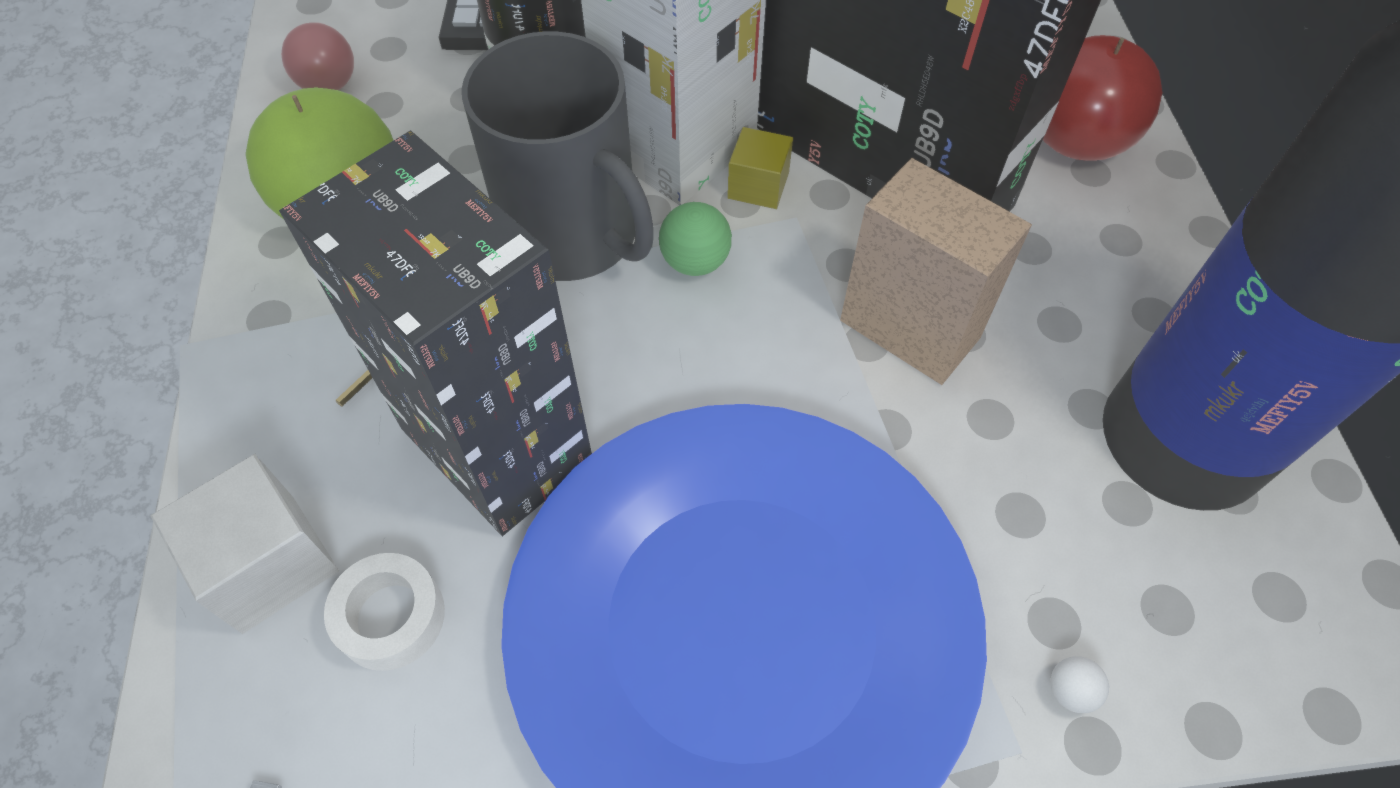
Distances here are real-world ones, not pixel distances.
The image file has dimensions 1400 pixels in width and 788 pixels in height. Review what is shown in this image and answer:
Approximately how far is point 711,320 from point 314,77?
0.314 m

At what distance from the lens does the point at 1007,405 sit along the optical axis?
0.523 meters

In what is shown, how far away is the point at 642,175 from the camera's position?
0.603m

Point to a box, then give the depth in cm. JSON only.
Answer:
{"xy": [930, 268], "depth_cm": 46.6}

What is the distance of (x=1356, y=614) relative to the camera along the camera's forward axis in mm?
463

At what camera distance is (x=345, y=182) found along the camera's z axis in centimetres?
36.9

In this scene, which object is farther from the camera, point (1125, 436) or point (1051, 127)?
point (1051, 127)

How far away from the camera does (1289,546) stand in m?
0.481

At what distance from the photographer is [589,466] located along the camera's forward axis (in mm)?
480

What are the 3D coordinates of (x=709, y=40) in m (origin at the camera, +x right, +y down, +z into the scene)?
(0.005, -0.191, 0.512)

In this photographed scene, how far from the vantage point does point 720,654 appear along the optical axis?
1.465 feet

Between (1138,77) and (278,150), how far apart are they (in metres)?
0.497

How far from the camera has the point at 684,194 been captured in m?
0.591

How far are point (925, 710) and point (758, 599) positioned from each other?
3.59 inches

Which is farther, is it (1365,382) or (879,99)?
(879,99)

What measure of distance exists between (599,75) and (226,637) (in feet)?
1.135

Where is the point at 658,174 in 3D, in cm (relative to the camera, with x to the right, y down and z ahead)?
(-2.6, -13.6, 58.9)

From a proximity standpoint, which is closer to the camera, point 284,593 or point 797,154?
point 284,593

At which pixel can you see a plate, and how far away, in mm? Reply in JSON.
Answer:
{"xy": [743, 613], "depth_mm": 457}
